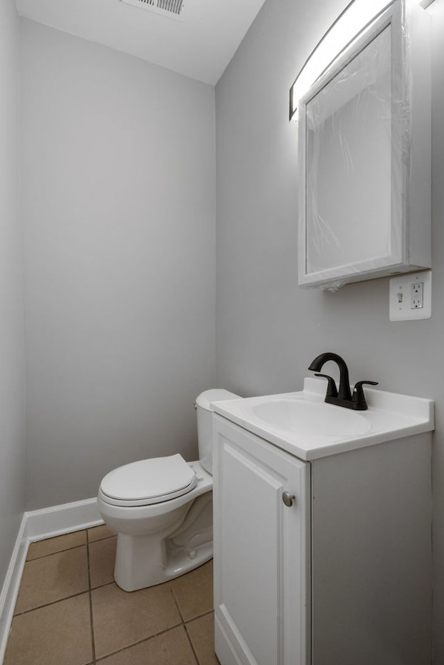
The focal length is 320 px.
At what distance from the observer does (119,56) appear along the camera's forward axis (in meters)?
1.87

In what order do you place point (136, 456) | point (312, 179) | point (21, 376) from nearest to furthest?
point (312, 179) → point (21, 376) → point (136, 456)

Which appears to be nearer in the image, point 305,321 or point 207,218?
point 305,321

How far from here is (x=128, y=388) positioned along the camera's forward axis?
192 centimetres

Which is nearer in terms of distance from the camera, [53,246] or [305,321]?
[305,321]

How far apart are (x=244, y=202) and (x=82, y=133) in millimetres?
989

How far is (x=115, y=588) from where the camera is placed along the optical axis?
1.38 m

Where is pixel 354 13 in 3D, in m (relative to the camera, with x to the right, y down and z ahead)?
(0.40, -0.97, 0.98)

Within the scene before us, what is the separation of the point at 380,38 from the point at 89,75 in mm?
1631

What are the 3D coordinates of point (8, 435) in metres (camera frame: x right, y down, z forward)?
(-0.90, 0.44, 1.35)

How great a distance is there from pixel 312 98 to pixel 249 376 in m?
1.26

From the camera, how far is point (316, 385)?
1.22 metres

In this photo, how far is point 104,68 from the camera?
1838 mm

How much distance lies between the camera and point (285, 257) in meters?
1.45

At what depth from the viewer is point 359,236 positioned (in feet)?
3.25

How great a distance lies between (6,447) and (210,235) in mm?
1626

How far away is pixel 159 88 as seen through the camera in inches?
77.8

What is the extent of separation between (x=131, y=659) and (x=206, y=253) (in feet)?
6.45

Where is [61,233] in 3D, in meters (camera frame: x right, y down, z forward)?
(-0.89, -0.54, 1.76)

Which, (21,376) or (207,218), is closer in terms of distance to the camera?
(21,376)

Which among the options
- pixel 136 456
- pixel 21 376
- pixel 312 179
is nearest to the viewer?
pixel 312 179

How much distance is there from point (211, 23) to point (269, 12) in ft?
1.11

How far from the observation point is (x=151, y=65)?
1.95m
